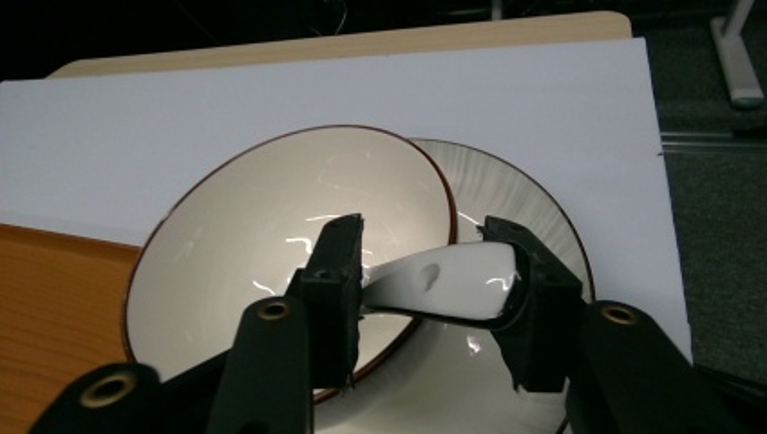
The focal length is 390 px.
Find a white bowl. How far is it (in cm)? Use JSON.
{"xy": [227, 248], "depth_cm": 15.4}
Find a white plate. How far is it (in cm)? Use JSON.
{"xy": [440, 389], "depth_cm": 14.9}
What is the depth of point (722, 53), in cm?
132.7
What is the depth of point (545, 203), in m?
0.173
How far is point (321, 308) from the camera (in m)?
0.072
